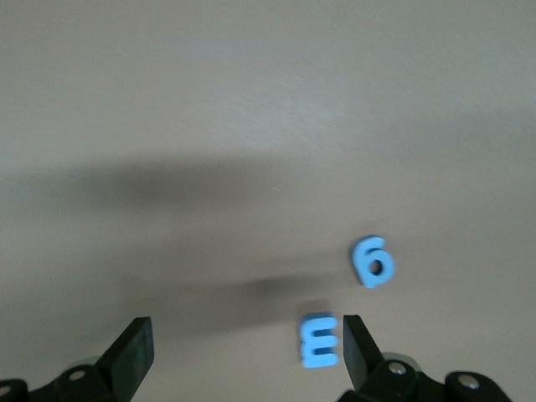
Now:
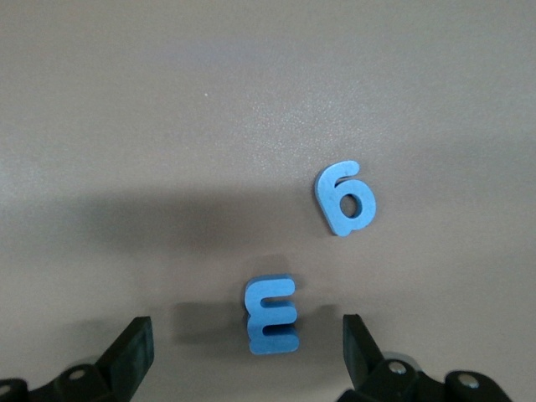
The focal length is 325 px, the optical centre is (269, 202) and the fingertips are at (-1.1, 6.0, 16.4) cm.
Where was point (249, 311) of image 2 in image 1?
[303, 339]
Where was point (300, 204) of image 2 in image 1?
[339, 263]
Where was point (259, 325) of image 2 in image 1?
[309, 348]
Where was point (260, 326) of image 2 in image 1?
[310, 349]
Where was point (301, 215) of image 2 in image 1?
[341, 271]
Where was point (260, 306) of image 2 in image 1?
[310, 336]
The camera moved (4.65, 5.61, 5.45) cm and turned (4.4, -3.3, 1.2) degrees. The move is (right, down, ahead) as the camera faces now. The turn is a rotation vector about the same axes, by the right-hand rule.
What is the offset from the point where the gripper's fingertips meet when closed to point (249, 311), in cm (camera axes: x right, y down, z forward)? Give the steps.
In image 1: (303, 339)
Lens distortion: small
With the camera's turn undone = (303, 339) rotated by (-4.4, 3.3, -1.2) degrees = (327, 370)
Disparity in x = 327 - 249 = 78 px
Pixels from centre = 327 - 269 = 58 px
Depth = (focal length · move right - pixels from centre · move ahead) / disparity = (325 · 4.65 - 58 · 5.45) / 78 = (1511.25 - 316.1) / 78 = 1195.15 / 78 = 15.3 cm
Right of the camera = (x - centre x) · depth / focal length = (249 - 269) · 15.3 / 325 = -0.9 cm
Down from the camera = (y - centre y) · depth / focal length = (311 - 202) · 15.3 / 325 = 5.1 cm
From the fingertips = (right, down, depth) - fingertips = (-0.9, 5.1, 15.3) - (-1.1, 6.0, 16.4) = (0.2, -0.9, -1.1) cm
Between the fingers? yes
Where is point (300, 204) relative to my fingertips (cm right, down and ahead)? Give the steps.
In image 1: (339, 263)
Lens distortion: small
With the camera's turn undone = (339, 263) rotated by (-4.4, 3.3, -1.2) degrees = (362, 289)
Disparity in y = 289 - 204 = 85 px
Pixels from centre = 289 - 202 = 87 px
Depth = (focal length · move down - pixels from centre · move ahead) / disparity = (325 · 5.61 - 87 · 5.45) / 85 = (1823.25 - 474.15) / 85 = 1349.1 / 85 = 15.9 cm
Right of the camera = (x - centre x) · depth / focal length = (300 - 269) · 15.9 / 325 = 1.5 cm
Down from the camera = (y - centre y) · depth / focal length = (204 - 202) · 15.9 / 325 = 0.1 cm
From the fingertips = (right, down, depth) - fingertips = (1.5, 0.1, 15.9) - (-1.1, 6.0, 16.4) = (2.6, -5.9, -0.5) cm
Between the fingers? no
